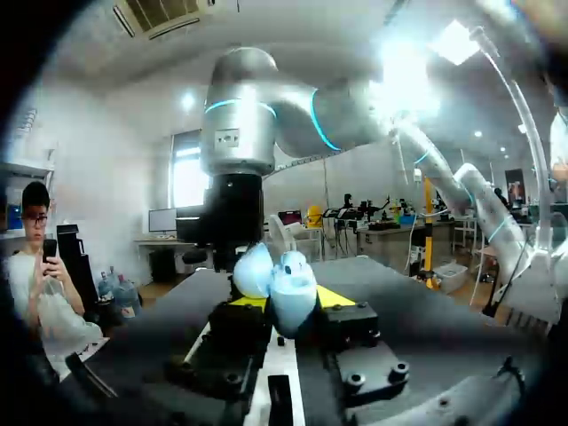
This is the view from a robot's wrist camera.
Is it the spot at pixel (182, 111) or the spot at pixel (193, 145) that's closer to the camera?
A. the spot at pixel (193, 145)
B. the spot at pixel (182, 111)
B. the spot at pixel (182, 111)
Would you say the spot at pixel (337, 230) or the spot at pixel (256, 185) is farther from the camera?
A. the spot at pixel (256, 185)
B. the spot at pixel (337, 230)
B. the spot at pixel (337, 230)
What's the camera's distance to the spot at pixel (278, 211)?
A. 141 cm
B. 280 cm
B. 280 cm
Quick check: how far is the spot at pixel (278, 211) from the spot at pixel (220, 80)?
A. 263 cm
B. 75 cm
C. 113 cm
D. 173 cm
A. 263 cm
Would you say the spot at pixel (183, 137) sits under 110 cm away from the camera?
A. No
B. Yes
A. No
